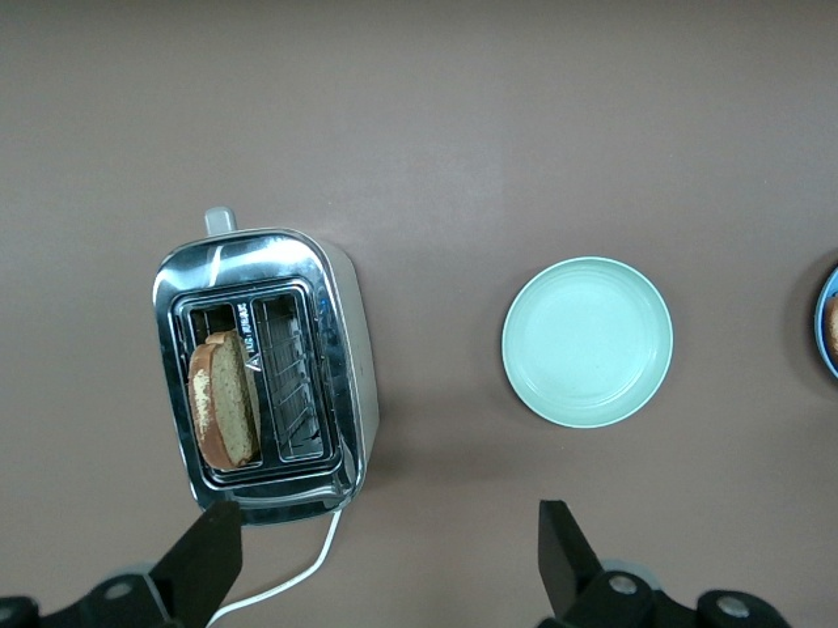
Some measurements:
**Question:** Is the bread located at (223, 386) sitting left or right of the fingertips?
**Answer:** left

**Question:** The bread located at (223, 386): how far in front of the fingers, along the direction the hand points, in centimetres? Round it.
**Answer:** 23 cm

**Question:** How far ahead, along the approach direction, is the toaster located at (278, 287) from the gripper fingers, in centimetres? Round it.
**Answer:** 25 cm

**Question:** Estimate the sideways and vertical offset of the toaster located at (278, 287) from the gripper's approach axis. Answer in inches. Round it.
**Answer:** left 4 in and up 3 in

